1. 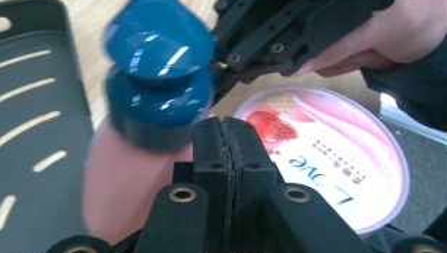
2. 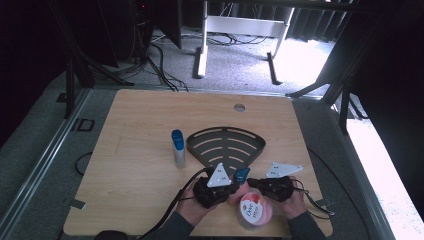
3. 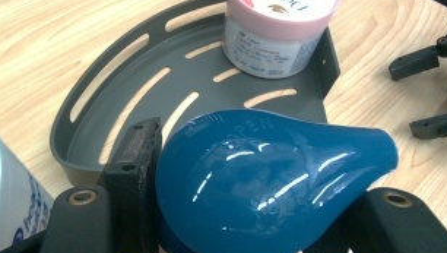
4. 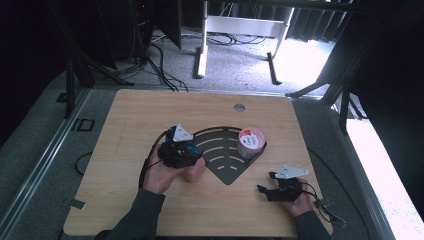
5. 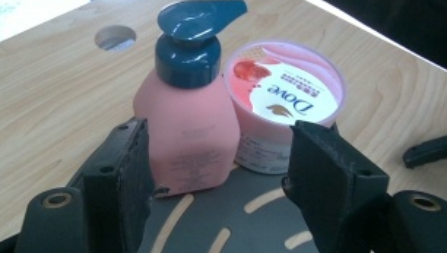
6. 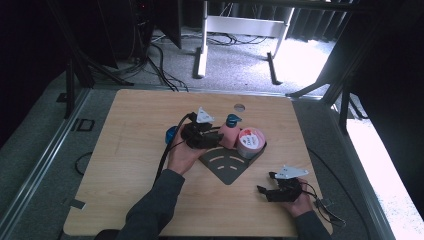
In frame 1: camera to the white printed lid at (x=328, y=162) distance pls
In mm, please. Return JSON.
{"value_mm": 186}
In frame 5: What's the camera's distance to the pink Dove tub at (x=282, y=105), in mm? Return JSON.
{"value_mm": 238}
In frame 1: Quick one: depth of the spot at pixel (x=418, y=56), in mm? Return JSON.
{"value_mm": 201}
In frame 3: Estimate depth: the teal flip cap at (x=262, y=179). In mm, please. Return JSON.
{"value_mm": 75}
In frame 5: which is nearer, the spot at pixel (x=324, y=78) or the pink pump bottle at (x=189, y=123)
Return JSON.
{"value": "pink pump bottle at (x=189, y=123)"}
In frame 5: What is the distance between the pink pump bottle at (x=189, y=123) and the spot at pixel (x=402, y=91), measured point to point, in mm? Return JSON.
{"value_mm": 287}
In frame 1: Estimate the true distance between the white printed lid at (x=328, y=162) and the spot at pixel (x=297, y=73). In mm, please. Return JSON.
{"value_mm": 54}
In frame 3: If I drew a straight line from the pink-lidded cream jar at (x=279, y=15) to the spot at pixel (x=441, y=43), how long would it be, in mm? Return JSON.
{"value_mm": 161}
